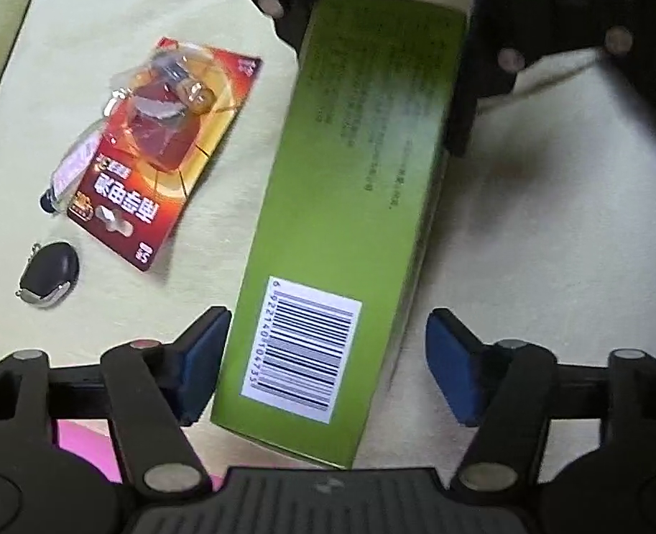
3D distance between the spot at pixel (72, 270) and the spot at pixel (79, 186) (centimetres): 6
closer: the spot at pixel (72, 270) or the spot at pixel (99, 379): spot at pixel (99, 379)
the spot at pixel (79, 186) depth (centimetres): 28
the spot at pixel (359, 407) vs the spot at pixel (375, 442) farther: spot at pixel (375, 442)
real distance the spot at pixel (359, 407) to the spot at pixel (99, 379) (centimetres): 6
